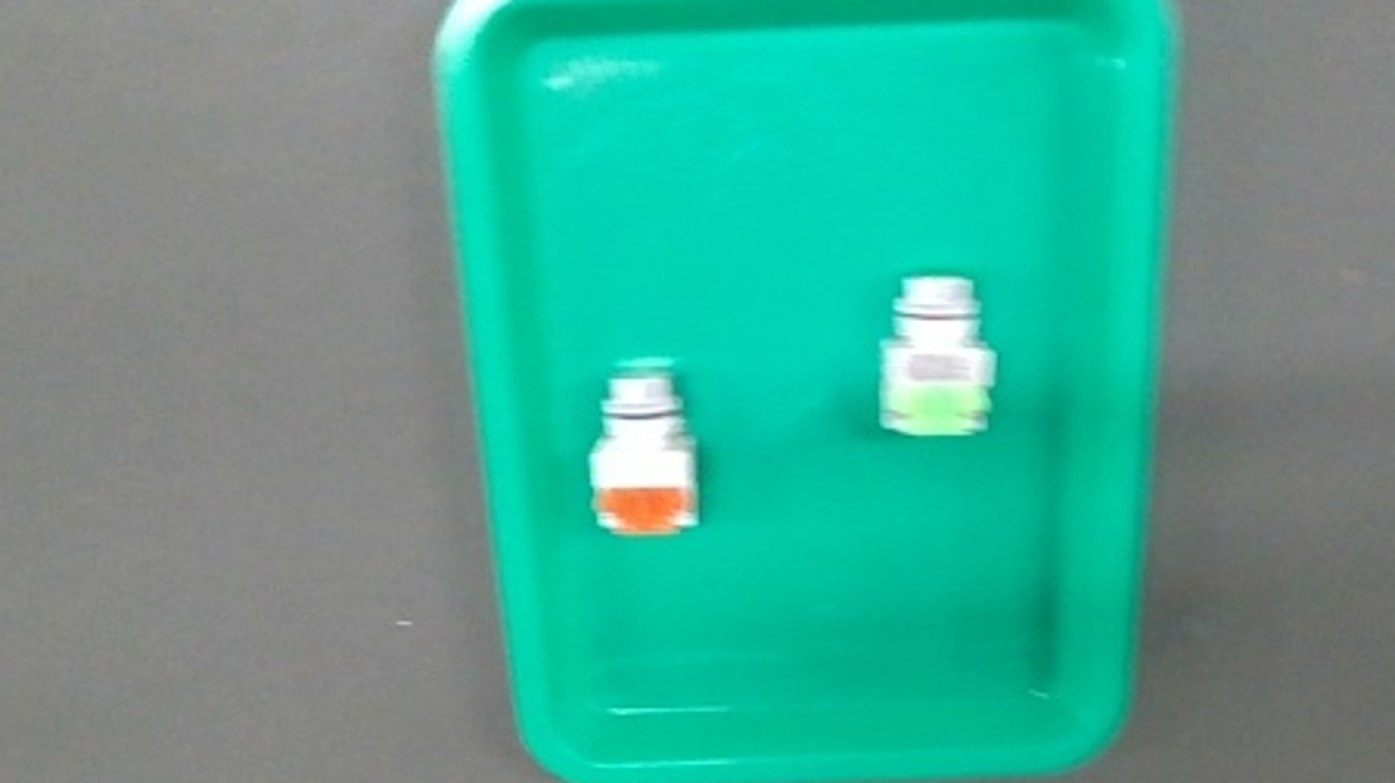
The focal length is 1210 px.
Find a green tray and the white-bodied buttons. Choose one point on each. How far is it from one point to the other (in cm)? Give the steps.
Green tray: at (793, 32), depth: about 45.0 cm
White-bodied buttons: at (644, 452), depth: about 47.9 cm
Gap across the image: about 16.5 cm
Depth gap = 47.9 - 45.0 = 2.9 cm
Straight-line distance = sqrt(gap across the image^2 + depth gap^2) = sqrt(16.5^2 + 2.9^2) = 16.8 cm
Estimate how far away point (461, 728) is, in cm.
55.3
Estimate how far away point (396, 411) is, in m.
0.501
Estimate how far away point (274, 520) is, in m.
0.516
